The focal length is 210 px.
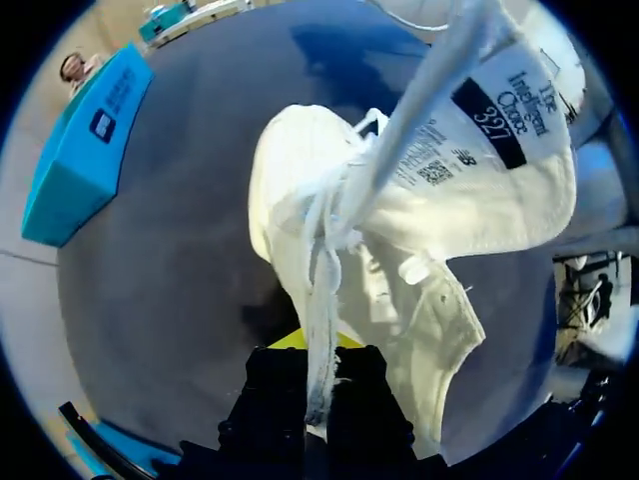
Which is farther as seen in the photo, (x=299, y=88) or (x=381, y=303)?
(x=299, y=88)

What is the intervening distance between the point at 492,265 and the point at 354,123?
229mm

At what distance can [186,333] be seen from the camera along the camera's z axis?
0.17 metres

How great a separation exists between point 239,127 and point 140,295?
23.5 centimetres

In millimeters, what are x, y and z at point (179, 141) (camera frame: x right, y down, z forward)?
(-186, -139, 214)

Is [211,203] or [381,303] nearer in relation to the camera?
[381,303]

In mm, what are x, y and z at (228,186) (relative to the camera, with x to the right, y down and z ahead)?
(-93, -61, 200)

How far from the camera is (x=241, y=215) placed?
0.636 ft

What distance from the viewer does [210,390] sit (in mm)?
163

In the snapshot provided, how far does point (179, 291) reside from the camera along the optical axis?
0.596 ft

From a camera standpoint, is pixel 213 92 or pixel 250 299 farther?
pixel 213 92

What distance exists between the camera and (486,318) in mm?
171

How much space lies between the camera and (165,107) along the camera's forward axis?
0.23 metres

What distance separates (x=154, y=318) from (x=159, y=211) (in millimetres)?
125

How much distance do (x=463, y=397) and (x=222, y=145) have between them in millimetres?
415

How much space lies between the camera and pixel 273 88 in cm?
22.5

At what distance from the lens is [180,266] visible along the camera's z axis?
186mm
